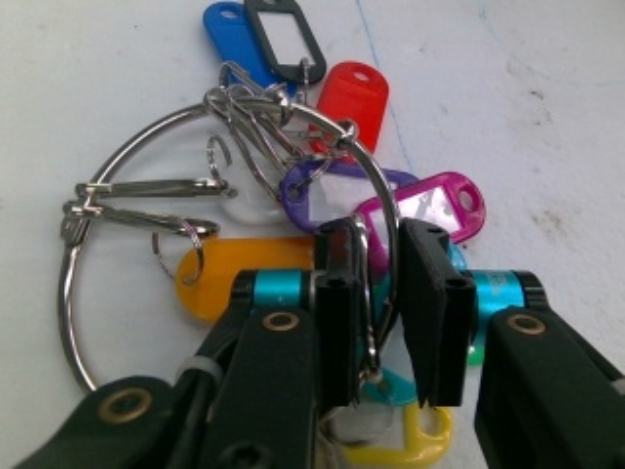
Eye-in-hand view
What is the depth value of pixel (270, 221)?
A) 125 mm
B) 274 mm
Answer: A)
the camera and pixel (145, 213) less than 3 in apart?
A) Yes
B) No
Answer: B)
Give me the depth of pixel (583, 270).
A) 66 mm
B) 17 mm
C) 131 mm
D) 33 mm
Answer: C)
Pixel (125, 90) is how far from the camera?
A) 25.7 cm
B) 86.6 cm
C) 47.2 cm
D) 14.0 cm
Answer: D)
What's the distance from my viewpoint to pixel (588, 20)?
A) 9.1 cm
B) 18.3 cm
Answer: B)
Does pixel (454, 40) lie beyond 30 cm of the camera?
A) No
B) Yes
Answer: A)
